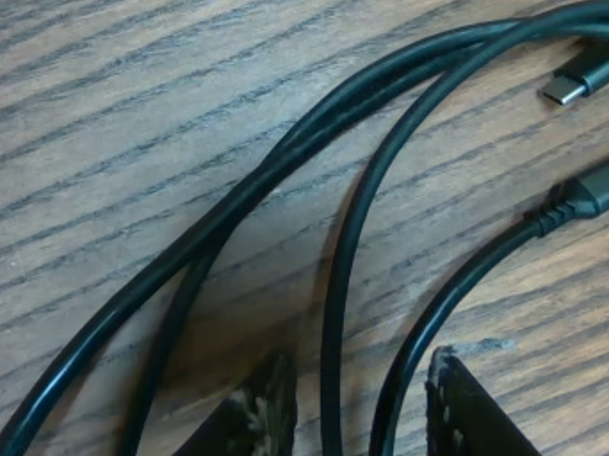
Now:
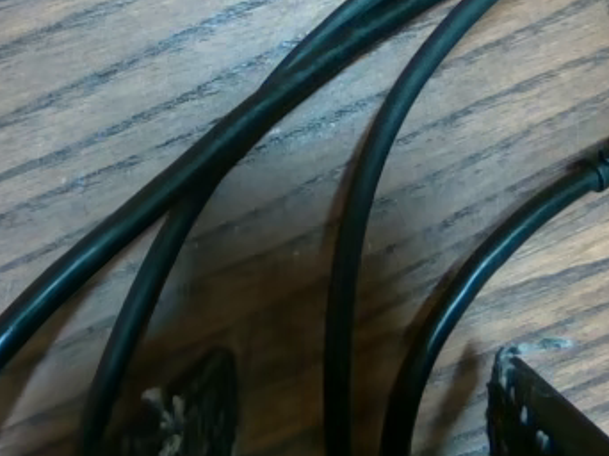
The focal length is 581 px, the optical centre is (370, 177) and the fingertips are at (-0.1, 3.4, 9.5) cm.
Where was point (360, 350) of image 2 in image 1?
[345, 360]
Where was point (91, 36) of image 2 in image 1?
[135, 117]
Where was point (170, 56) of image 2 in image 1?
[195, 132]
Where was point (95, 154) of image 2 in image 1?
[136, 209]
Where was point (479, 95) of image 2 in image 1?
[434, 162]
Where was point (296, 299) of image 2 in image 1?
[291, 322]
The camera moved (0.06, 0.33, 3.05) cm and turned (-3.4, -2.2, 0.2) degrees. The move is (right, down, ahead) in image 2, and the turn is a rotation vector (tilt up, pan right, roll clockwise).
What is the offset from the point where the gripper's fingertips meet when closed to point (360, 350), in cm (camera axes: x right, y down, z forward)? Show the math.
Same point in image 1: (345, 360)
Lens distortion: small
Without the rotation = (345, 360) rotated by (3.4, 2.2, -0.2) degrees = (368, 323)
Disparity in y = 323 - 350 = -27 px
Pixels from centre = 323 - 177 = 146 px
Depth = (focal length · move down - pixels from centre · move ahead) / disparity = (581 · 0.33 - 146 · 3.05) / (-27) = (191.73 - 445.3) / (-27) = -253.57 / (-27) = 9.4 cm
Right of the camera = (x - centre x) · depth / focal length = (360 - 370) · 9.4 / 581 = -0.2 cm
Down from the camera = (y - centre y) · depth / focal length = (350 - 177) · 9.4 / 581 = 2.8 cm
From the fingertips = (right, down, depth) - fingertips = (-0.2, 2.8, 9.4) - (-0.1, 3.4, 9.5) = (-0.1, -0.6, -0.1) cm
Between the fingers? yes
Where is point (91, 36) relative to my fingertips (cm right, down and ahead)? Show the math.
Same point in image 1: (135, 117)
Lens distortion: small
Without the rotation = (135, 117) rotated by (3.4, 2.2, -0.2) degrees = (159, 84)
Disparity in x = 159 - 91 = 68 px
Pixels from centre = 159 - 370 = -211 px
Depth = (focal length · move right - pixels from centre · move ahead) / disparity = (581 · 0.06 - (-211) · 3.05) / 68 = (34.86 - (-643.55)) / 68 = 678.41 / 68 = 10.0 cm
Right of the camera = (x - centre x) · depth / focal length = (91 - 370) · 10.0 / 581 = -4.8 cm
Down from the camera = (y - centre y) · depth / focal length = (36 - 177) · 10.0 / 581 = -2.4 cm
From the fingertips = (right, down, depth) - fingertips = (-4.8, -2.4, 10.0) - (-0.1, 3.4, 9.5) = (-4.7, -5.8, 0.5) cm
Between the fingers? no
